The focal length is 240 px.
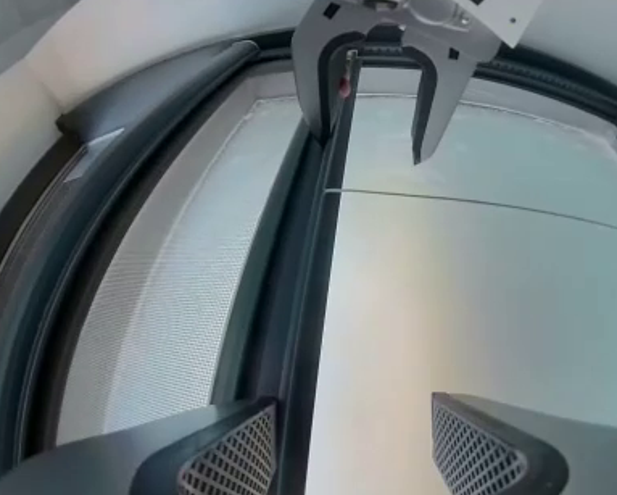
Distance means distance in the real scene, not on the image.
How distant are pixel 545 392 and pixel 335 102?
11.05 inches

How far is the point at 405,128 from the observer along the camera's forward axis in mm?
323

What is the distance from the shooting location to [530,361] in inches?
4.92

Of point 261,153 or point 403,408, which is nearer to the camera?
point 403,408

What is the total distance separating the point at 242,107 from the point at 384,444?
0.491 metres

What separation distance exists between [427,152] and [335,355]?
0.568 ft

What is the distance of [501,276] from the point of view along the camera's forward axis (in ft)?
0.560

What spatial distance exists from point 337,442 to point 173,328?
0.560 feet

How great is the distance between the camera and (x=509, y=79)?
0.975ft

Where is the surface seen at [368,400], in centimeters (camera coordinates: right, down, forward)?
(3.8, 10.4, 14.2)

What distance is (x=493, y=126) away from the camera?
1.009ft

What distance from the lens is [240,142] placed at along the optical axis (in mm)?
366

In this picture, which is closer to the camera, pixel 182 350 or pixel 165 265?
pixel 182 350

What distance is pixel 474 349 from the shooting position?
0.471 ft

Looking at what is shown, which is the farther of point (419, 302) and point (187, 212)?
point (187, 212)

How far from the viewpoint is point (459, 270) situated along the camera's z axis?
0.183m

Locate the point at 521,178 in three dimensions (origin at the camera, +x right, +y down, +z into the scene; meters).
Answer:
(0.260, -0.099, 0.235)

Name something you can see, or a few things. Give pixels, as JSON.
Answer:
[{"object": "bar", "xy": [306, 358]}]
